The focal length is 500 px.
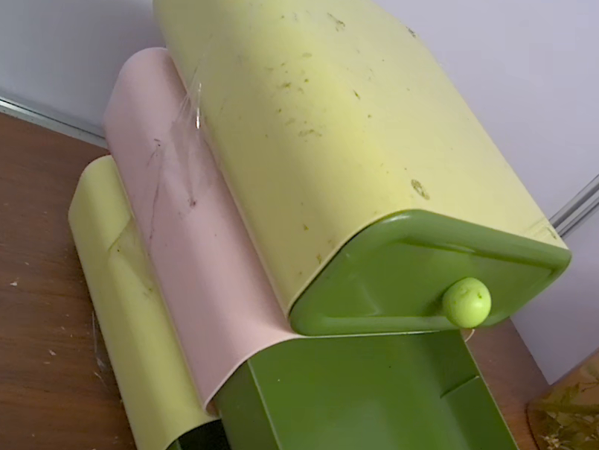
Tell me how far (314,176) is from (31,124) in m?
0.346

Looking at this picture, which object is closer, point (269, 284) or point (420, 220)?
point (420, 220)

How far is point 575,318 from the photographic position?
744mm

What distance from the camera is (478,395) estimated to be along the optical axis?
1.066 ft

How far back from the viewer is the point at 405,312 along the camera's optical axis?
24.0 centimetres

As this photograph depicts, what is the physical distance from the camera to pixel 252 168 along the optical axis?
8.65 inches

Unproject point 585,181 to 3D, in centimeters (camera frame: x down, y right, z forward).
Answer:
(-5.9, 45.1, 77.4)

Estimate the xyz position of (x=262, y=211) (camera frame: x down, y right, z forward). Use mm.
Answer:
(-3, -14, 213)

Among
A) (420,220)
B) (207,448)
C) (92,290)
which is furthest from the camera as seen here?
(92,290)

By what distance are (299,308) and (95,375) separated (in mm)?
186

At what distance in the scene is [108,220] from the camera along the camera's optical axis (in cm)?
33.4

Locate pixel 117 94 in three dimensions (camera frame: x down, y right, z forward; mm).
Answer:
(-68, -107, 325)

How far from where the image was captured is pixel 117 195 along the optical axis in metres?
0.338

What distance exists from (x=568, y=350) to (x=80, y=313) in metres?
0.704

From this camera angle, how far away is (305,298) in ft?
0.646

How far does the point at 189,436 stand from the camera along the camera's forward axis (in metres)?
0.259

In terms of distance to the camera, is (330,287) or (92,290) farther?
(92,290)

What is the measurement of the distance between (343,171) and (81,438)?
21.6cm

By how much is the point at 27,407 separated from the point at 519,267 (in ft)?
0.920

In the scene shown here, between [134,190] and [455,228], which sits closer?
[455,228]

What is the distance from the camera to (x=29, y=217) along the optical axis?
1.258ft

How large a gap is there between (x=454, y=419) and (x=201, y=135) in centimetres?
24.1

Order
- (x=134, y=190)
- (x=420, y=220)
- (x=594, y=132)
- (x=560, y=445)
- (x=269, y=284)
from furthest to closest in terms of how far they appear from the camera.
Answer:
(x=594, y=132) > (x=560, y=445) > (x=134, y=190) > (x=269, y=284) > (x=420, y=220)
